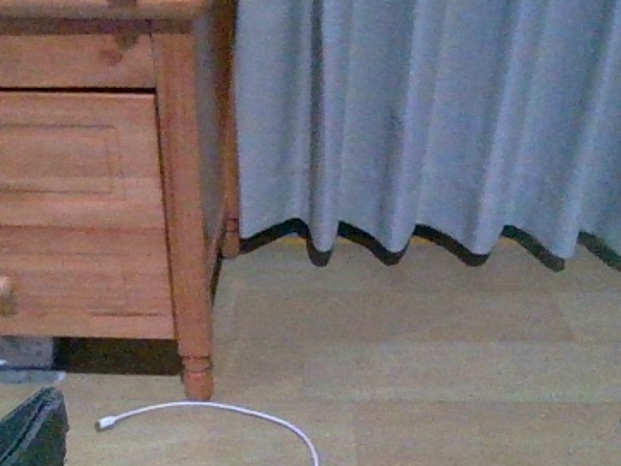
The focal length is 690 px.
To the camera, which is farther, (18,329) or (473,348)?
(473,348)

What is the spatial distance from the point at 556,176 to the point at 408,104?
0.268 metres

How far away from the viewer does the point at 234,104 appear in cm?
106.0

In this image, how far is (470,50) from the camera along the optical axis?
3.288 feet

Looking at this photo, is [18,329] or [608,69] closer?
[18,329]

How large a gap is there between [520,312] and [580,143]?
10.57 inches

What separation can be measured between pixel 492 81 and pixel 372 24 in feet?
0.647

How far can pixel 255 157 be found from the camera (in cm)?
111.8

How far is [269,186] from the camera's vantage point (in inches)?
45.18

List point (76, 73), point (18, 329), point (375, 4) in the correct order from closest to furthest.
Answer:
1. point (76, 73)
2. point (18, 329)
3. point (375, 4)

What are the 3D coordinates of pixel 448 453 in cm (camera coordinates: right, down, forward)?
(16.3, 26.2, 81.0)

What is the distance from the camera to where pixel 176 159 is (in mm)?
683

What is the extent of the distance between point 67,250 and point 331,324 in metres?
0.437

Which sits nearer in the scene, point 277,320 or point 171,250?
point 171,250

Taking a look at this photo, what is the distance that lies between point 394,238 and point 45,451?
41.57 inches

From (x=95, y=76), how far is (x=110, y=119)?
4.8cm

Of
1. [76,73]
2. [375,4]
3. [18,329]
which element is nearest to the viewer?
[76,73]

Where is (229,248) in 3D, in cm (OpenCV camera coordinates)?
(-14.1, 2.8, 118.7)

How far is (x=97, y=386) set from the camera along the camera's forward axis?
0.892 meters

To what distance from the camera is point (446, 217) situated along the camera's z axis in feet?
3.749

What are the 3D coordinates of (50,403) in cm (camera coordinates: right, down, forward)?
(-3.6, 2.4, 9.3)

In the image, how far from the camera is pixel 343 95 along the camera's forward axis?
1.008 meters

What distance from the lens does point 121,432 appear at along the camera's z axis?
2.689 ft
